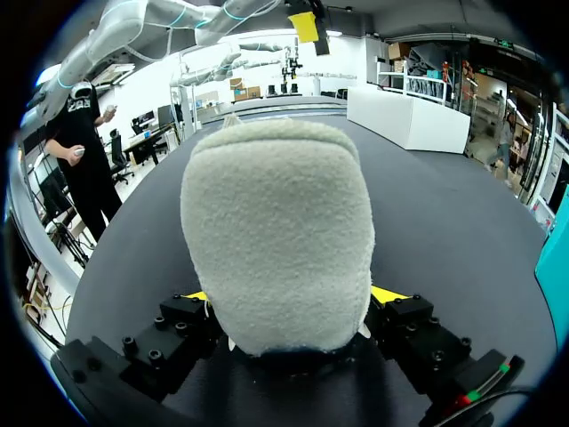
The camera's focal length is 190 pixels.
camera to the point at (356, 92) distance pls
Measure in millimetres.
532 mm
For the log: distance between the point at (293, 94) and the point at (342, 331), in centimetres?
382.8 cm
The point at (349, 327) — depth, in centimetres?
6.7 cm
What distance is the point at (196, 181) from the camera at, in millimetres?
52 mm
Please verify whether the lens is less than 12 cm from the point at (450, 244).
No
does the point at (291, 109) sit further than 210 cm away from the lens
No
